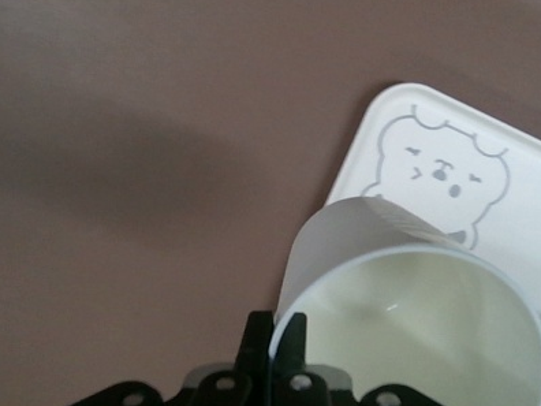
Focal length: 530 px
**Which is closer: the point at [66, 71], the held cup near [414, 342]?
A) the point at [66, 71]
B) the held cup near [414, 342]**
B

**So how far away from us is the point at [217, 168] in this picture?
A) 187 millimetres
B) 370 millimetres
C) 95 millimetres**
B

**When you look at this picture and think about how far things are from the camera, which would you say is nearer, the point at [96, 136] or the point at [375, 358]?
A) the point at [375, 358]
B) the point at [96, 136]**
A

**Checking: how far is the point at [142, 371] from my camera right now?
A) 564 millimetres
B) 390 millimetres
C) 270 millimetres
D) 816 millimetres**
B

**Say the depth of the point at [174, 44].
A) 356 millimetres
B) 164 millimetres
C) 35 millimetres
D) 75 millimetres**
A

**what depth is the point at [411, 90] at
A) 359 millimetres
B) 650 millimetres
C) 109 millimetres
D) 198 millimetres**
A

**I'd like to know the distance between the point at [96, 136] and the point at [142, 371].
A) 93 millimetres
B) 51 millimetres
C) 304 millimetres
D) 168 millimetres**
D

